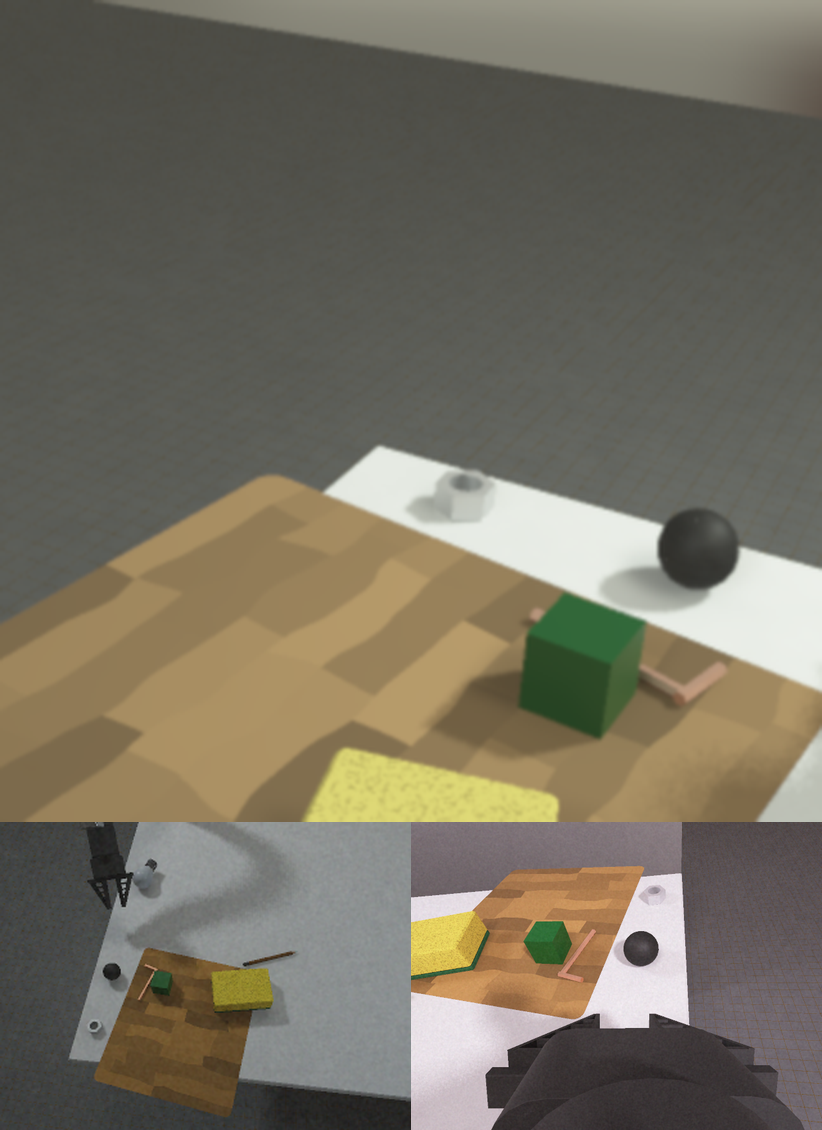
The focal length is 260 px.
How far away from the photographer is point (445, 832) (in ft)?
2.44

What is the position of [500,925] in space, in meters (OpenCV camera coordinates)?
(-0.168, -0.074, 0.377)

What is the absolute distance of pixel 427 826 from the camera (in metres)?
0.74

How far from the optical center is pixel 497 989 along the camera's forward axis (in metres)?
0.29

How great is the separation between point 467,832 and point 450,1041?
2.371 feet

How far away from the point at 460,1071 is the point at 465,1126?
1.94 inches

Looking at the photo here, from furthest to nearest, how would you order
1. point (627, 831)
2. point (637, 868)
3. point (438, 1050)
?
point (627, 831), point (637, 868), point (438, 1050)

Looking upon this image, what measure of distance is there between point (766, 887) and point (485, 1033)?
1.85 metres

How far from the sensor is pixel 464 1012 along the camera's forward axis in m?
0.28

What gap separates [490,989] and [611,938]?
0.495 ft

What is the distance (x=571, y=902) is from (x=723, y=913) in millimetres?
1374

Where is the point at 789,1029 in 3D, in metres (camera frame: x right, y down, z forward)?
(0.679, 0.207, 1.016)

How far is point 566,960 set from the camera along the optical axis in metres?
0.30

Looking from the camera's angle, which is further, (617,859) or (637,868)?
(617,859)

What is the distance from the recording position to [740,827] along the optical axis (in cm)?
225.0

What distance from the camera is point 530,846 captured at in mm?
742

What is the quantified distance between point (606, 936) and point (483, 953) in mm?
164

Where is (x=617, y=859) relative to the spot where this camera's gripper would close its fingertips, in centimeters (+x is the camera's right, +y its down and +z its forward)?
(-0.2, -35.9, 58.7)

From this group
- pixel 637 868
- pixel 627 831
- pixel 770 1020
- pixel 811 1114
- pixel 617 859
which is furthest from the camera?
pixel 770 1020

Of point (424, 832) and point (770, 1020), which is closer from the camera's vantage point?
point (424, 832)

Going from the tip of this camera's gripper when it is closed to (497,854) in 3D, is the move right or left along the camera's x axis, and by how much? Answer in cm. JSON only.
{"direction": "left", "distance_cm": 35.8}

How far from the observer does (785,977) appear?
117.6 centimetres

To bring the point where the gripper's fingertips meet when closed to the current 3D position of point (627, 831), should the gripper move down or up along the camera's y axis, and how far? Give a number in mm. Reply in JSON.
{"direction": "up", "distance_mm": 406}

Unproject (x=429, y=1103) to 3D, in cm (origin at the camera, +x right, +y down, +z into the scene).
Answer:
(-15.5, 10.6, 21.6)

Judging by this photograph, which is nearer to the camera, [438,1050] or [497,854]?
[438,1050]

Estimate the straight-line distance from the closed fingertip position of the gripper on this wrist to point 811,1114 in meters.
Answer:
1.00

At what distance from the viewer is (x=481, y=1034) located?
254 millimetres
